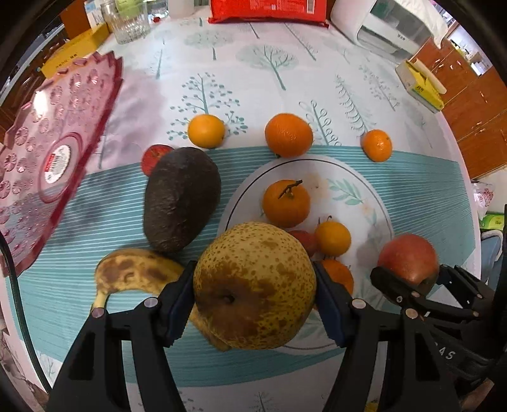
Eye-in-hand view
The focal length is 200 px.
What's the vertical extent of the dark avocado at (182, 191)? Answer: 0.052 metres
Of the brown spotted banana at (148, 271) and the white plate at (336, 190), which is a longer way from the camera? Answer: the white plate
